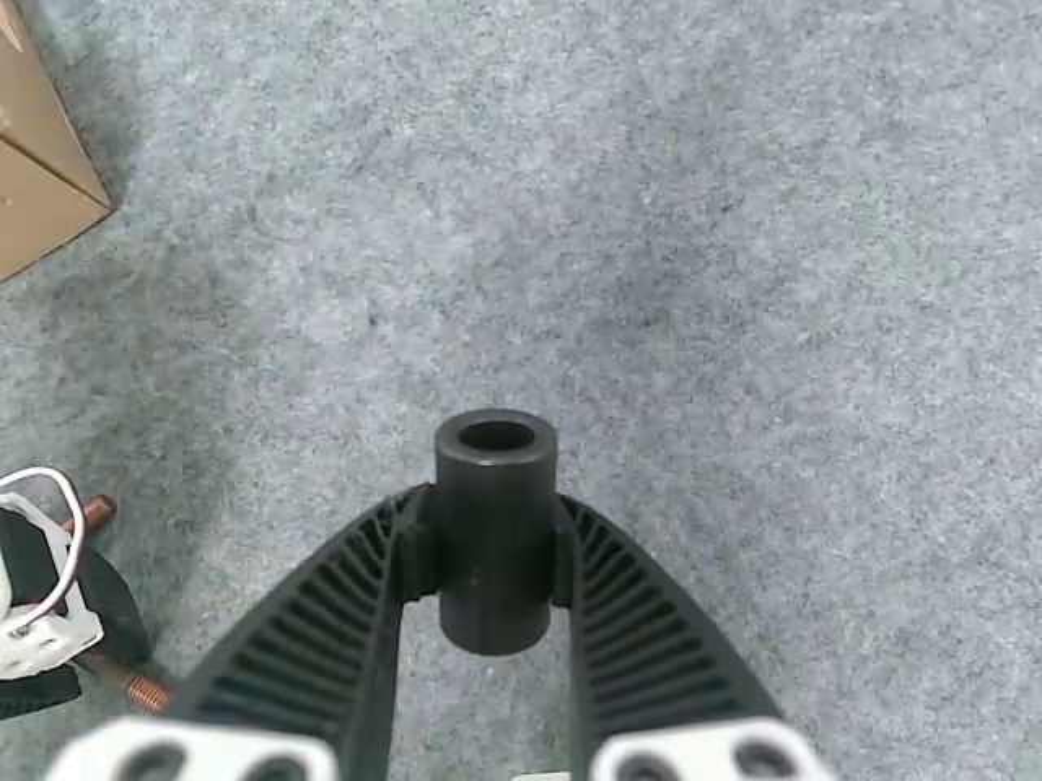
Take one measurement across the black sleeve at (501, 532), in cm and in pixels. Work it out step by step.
Physical span ≈ 1.8 cm
Edge pixels: (442, 532), (554, 532)
Span in the image = 554 - 442 = 112 px
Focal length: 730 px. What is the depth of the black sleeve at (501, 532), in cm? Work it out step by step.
Distance = focal length × physical span / span in the image = 730 × 1.8 / 112 = 11.7 cm
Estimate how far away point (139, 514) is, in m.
0.28
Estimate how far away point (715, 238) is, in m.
0.29
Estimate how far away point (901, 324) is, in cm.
27.3
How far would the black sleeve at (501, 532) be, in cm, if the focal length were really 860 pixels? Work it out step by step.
Distance = focal length × physical span / span in the image = 860 × 1.8 / 112 = 13.8 cm
